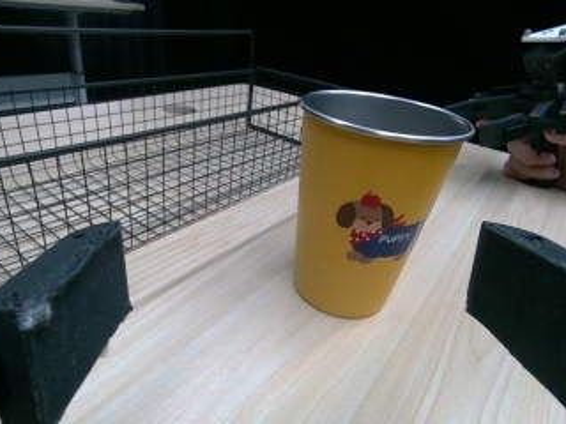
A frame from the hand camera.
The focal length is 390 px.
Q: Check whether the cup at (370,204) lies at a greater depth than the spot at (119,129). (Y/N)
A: N
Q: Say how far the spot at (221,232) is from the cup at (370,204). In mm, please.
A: Somewhere around 139 mm.
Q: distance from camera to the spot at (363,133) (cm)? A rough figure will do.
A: Somewhere near 16 cm.
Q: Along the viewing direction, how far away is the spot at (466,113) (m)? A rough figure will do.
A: Maybe 0.45 m.
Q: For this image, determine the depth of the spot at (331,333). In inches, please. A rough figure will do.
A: 8 in, roughly.
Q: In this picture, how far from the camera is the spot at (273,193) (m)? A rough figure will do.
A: Close to 0.35 m.
